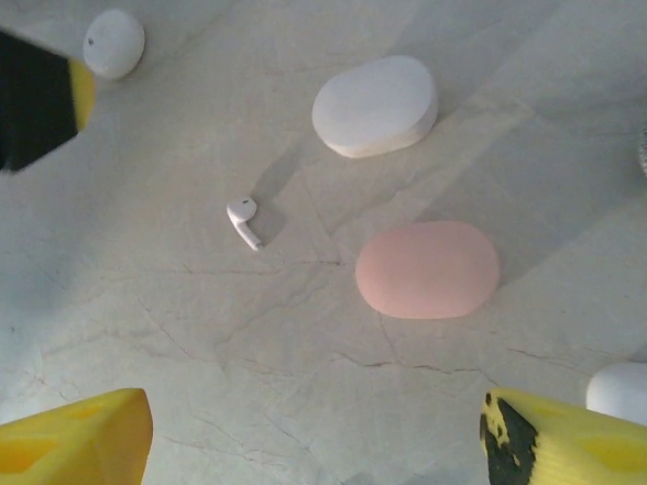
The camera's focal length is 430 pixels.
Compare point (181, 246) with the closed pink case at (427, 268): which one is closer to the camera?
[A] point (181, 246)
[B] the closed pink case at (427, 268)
[B]

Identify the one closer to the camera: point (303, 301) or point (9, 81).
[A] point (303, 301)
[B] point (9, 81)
[B]

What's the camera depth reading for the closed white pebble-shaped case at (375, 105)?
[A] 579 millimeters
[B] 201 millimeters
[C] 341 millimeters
[B]

